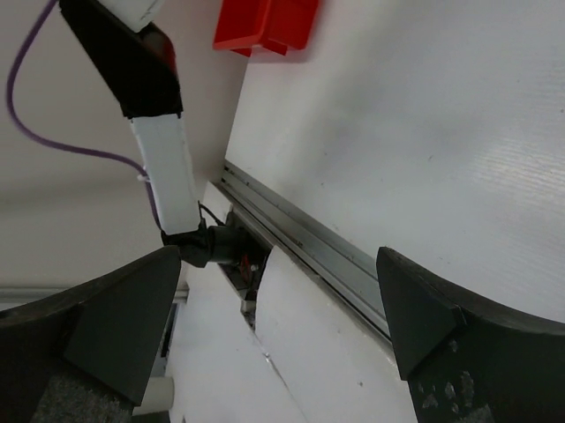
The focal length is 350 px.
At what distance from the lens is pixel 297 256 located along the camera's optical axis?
0.481 metres

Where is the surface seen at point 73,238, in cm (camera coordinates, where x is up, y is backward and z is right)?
(-6.4, -74.7, -47.1)

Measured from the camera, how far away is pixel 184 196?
457 millimetres

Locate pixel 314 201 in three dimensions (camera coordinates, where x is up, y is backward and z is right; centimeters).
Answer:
(1.0, -44.4, 3.1)

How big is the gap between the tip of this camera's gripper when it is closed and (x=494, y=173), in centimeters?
18.6

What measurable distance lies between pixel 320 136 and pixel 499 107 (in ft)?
0.767

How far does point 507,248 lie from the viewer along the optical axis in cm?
23.3

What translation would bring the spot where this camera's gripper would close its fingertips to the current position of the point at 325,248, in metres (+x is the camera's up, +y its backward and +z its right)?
(-0.029, -0.272, 0.048)

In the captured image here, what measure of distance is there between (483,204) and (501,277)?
0.053 m

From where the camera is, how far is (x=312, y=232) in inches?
17.81

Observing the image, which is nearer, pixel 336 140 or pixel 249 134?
pixel 336 140

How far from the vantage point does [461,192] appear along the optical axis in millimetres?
268

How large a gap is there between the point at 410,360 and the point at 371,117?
30.5 centimetres

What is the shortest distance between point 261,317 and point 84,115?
0.542 meters

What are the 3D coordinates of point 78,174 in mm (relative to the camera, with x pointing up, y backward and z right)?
(73, -711, -440)

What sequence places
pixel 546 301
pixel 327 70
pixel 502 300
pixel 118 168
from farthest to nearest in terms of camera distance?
pixel 118 168 → pixel 327 70 → pixel 502 300 → pixel 546 301

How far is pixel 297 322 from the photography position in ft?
1.417

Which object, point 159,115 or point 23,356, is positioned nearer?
point 23,356

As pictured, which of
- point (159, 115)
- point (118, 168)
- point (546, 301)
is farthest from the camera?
point (118, 168)

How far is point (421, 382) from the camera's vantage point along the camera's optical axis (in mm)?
97

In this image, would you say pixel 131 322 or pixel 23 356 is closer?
pixel 23 356

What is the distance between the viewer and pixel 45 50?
63.6 centimetres

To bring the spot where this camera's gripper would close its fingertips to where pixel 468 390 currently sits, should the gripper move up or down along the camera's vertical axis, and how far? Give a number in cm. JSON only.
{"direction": "down", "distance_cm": 1.9}

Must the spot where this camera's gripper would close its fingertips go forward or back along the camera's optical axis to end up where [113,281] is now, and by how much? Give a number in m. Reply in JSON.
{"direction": "back", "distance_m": 0.050}

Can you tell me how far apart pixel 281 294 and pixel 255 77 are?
434 mm

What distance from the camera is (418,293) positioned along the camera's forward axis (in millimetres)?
99

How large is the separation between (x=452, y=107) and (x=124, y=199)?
27.45 inches
